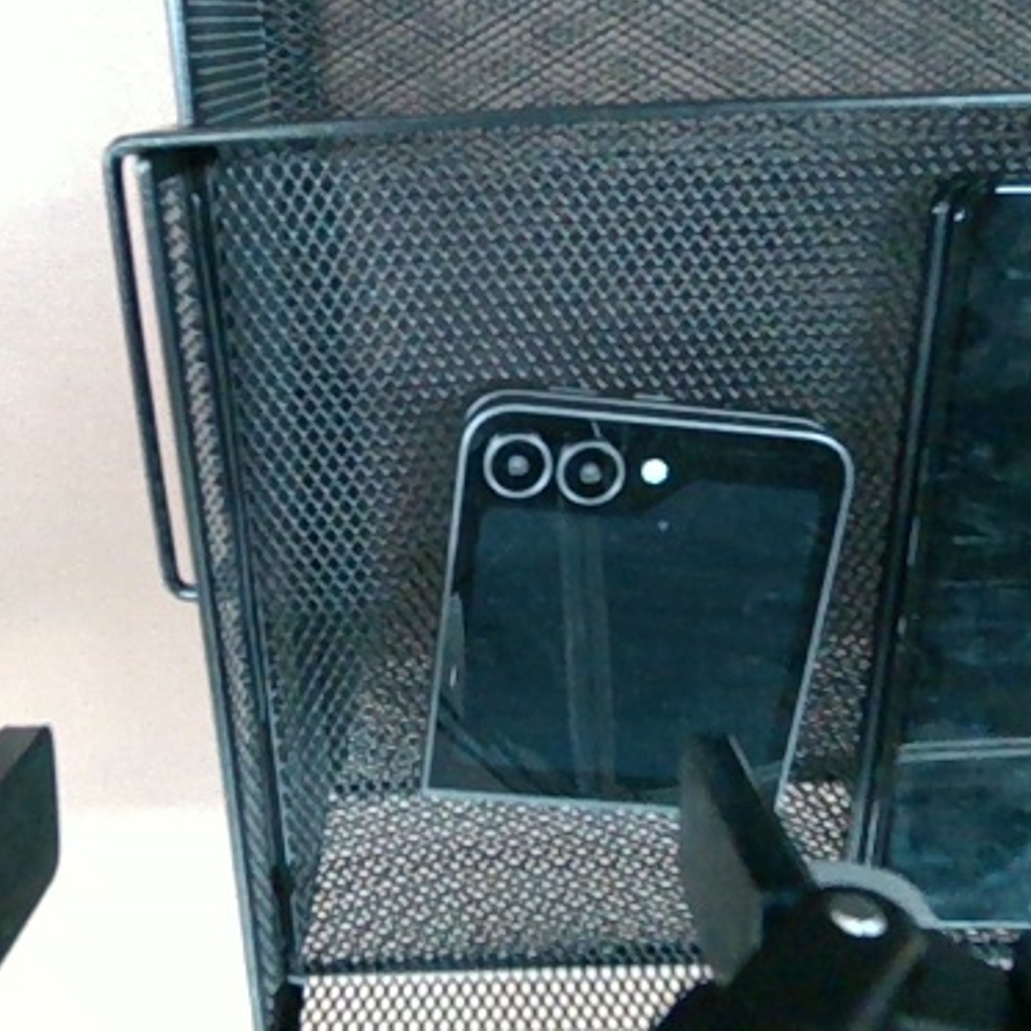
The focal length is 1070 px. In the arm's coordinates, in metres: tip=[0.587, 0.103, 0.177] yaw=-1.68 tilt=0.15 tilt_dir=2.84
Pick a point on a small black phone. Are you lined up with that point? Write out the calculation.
Small black phone: at (642, 545)
Where the gripper would land: (402, 581)
Error right in the picture ≈ 0.048 m
Error up in the picture ≈ 0.014 m
Picture right, in the arm's axes = (cos(yaw), sin(yaw)) = (cos(-1.68), sin(-1.68)) = (-0.109, -0.994)
Picture up, in the arm's axes = (-sin(yaw), cos(yaw)) = (0.994, -0.109)
Move = error right * picture right + error up * picture up = 0.048 * (-0.109, -0.994) + 0.014 * (0.994, -0.109) = (0.009, -0.049) m
Target = tip + move = (0.587, 0.103) + (0.009, -0.049) = (0.596, 0.054) m
Distance to move = sqrt(0.009^2 + (-0.049)^2) = 0.050 m
Lined up (within 0.02 m)? 0.050 >= 0.02, so no
